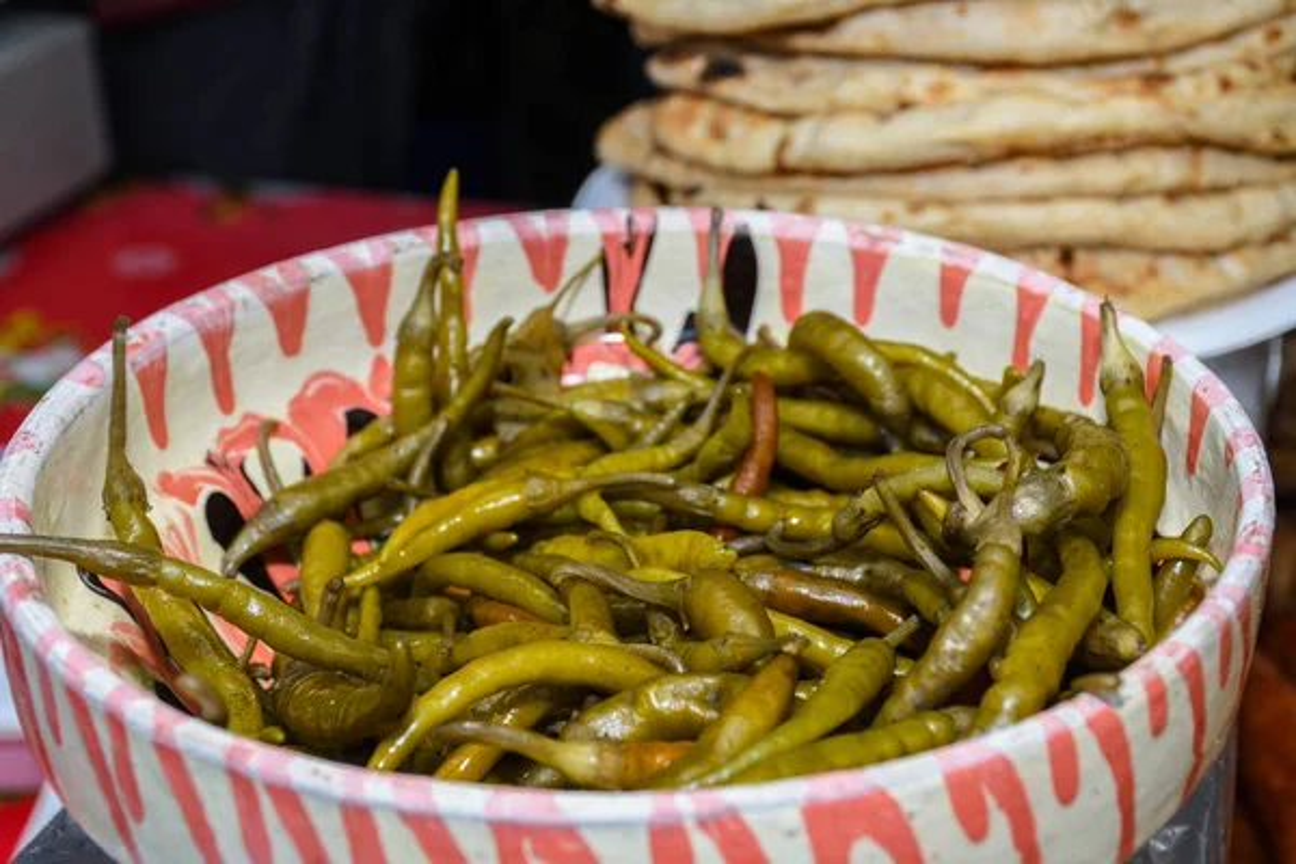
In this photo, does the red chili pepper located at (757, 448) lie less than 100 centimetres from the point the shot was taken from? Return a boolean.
True
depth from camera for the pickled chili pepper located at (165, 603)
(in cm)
51.3
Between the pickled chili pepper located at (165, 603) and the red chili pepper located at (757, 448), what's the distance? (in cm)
16.0
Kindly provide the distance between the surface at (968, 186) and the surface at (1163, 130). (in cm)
6.5
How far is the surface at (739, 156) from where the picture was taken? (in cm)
73.6
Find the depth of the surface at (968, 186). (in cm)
71.6
